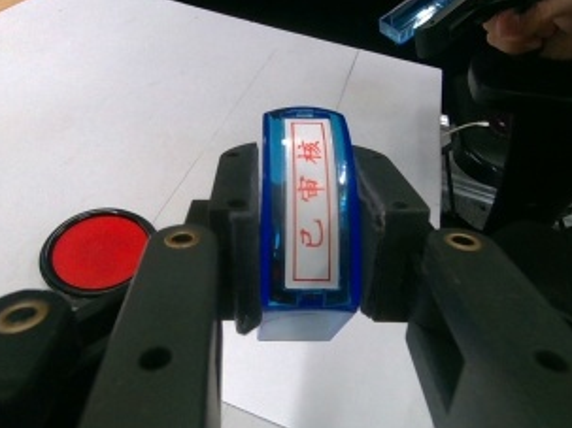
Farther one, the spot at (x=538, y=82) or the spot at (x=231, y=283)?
The spot at (x=538, y=82) is further.
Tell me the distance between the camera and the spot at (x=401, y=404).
It's roughly 220 millimeters from the lens.
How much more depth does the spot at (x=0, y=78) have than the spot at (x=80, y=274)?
The spot at (x=0, y=78) is farther by 136 millimeters.
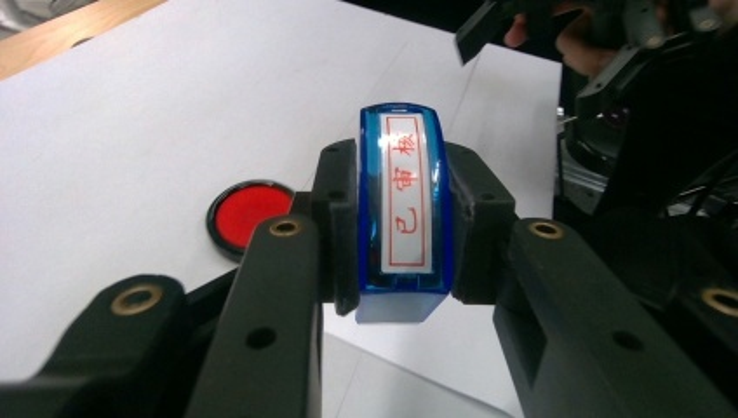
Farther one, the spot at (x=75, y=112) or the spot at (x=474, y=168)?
The spot at (x=75, y=112) is further.
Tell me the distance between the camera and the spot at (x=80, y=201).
It's roughly 269 millimeters from the lens.
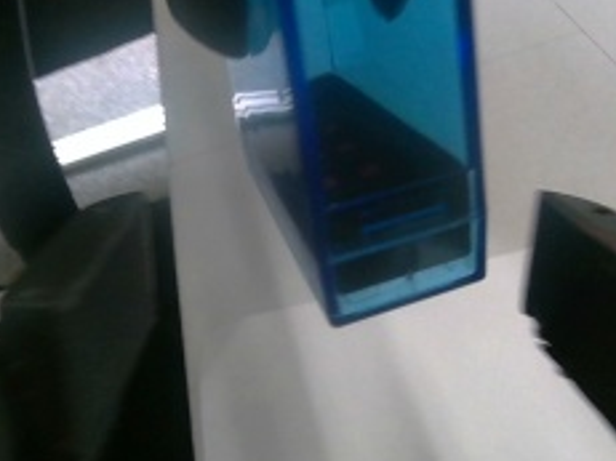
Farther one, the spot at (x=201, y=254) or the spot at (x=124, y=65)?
The spot at (x=124, y=65) is further.
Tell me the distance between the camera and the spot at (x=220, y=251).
It's roughly 226 millimeters from the lens.
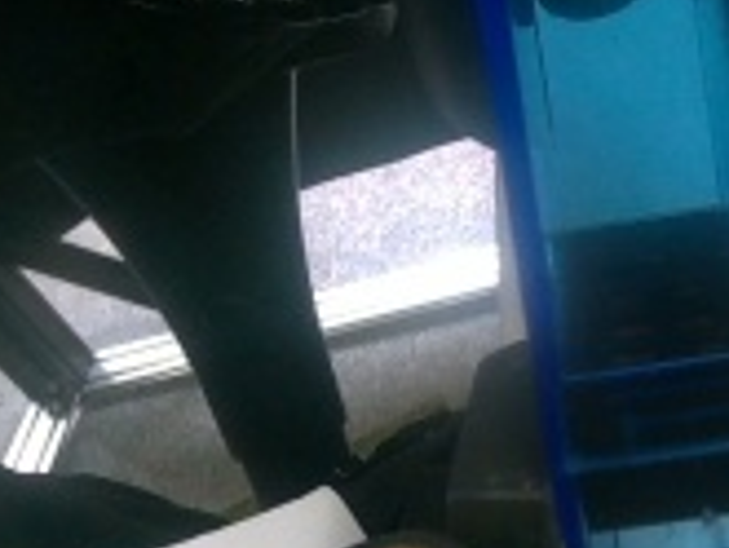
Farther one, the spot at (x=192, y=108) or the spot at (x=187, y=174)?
The spot at (x=187, y=174) is further.
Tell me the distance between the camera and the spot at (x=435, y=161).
It's roughly 1581 millimeters from the lens.
